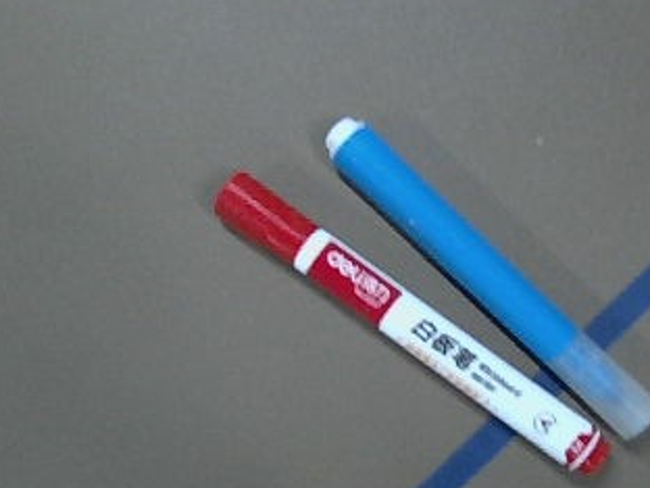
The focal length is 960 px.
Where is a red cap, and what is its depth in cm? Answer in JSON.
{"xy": [248, 207], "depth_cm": 29.3}
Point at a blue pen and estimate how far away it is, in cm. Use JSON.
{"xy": [365, 159], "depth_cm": 29.0}
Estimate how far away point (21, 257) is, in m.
0.306
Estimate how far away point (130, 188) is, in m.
0.304
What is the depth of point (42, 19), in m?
0.303
